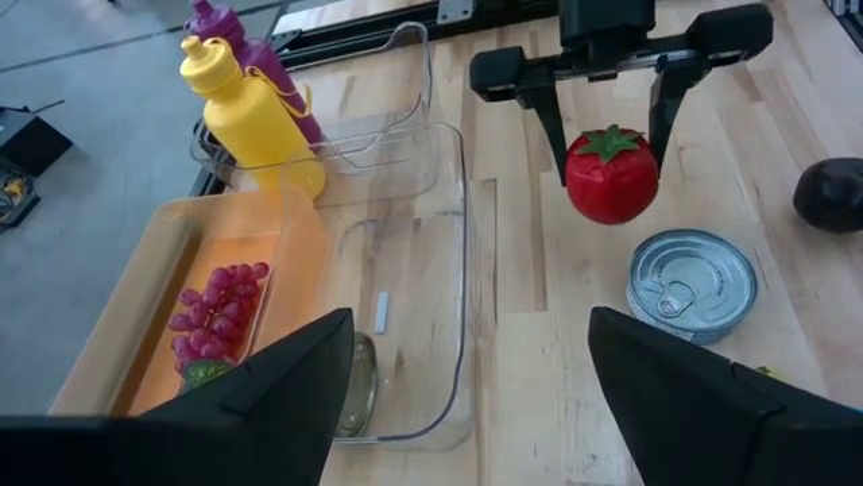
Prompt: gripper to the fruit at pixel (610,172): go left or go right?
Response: Right.

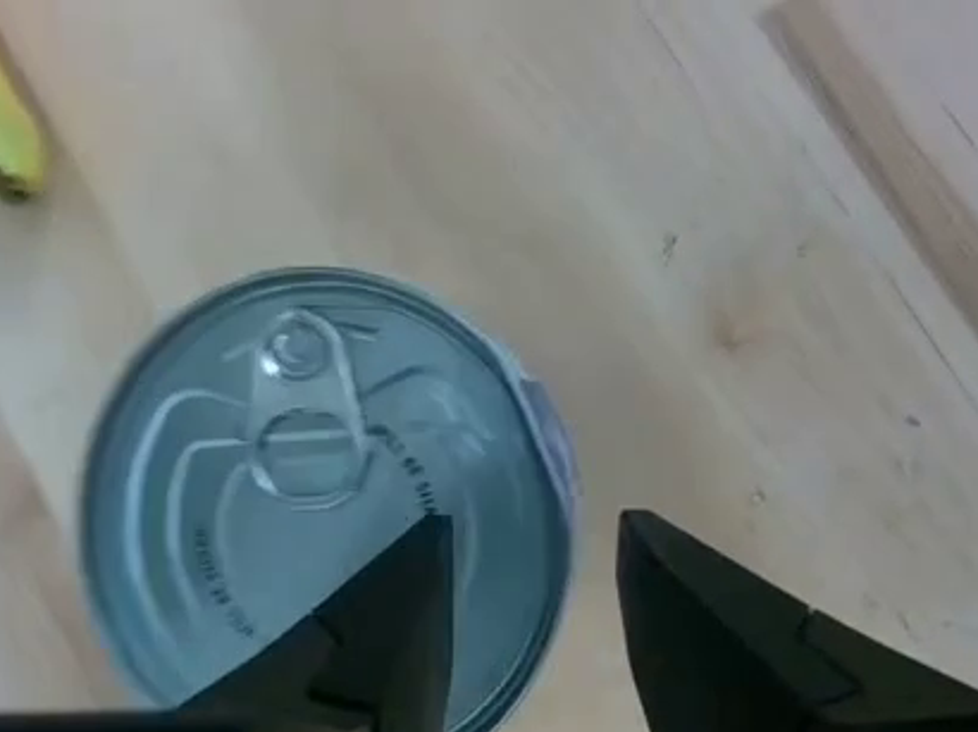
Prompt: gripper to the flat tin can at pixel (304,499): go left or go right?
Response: Left.

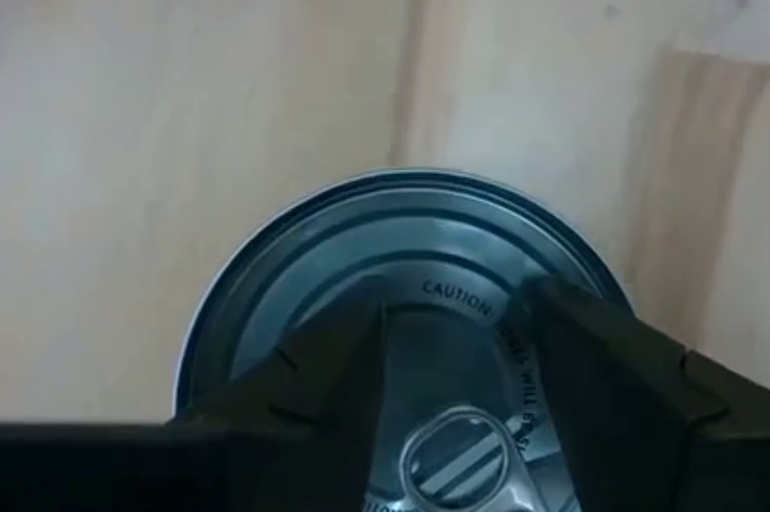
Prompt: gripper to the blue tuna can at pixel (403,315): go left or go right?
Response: Left.

